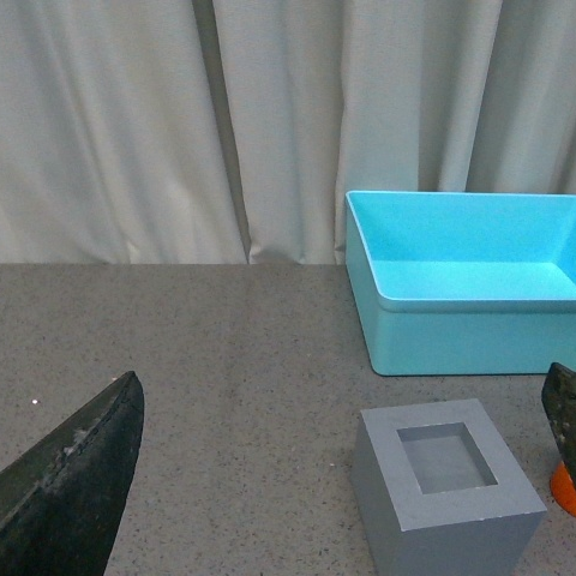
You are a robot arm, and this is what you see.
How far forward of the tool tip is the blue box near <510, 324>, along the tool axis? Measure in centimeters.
28.8 cm
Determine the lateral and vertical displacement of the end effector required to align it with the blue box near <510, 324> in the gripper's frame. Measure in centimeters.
Right 19.1 cm, down 17.6 cm
